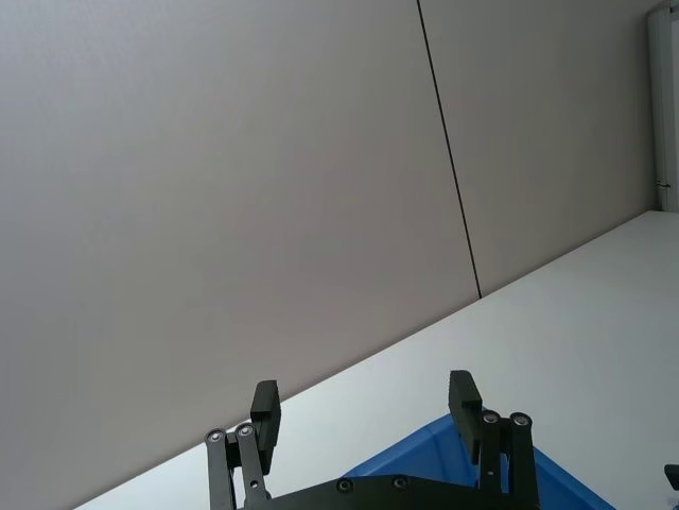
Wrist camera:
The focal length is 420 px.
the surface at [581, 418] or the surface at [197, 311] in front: The surface at [581, 418]
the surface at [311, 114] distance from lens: 52.7 cm
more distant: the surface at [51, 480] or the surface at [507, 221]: The surface at [507, 221]
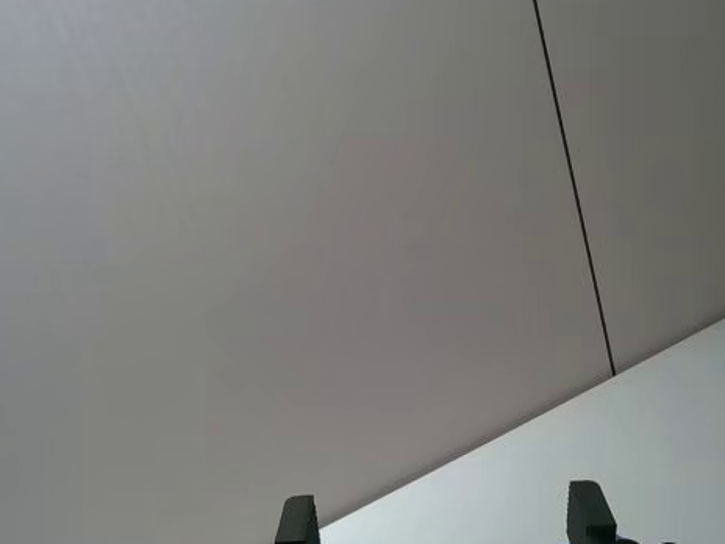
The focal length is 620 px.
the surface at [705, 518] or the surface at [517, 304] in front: The surface at [705, 518]
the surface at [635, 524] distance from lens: 43.9 cm
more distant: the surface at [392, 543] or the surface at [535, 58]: The surface at [535, 58]
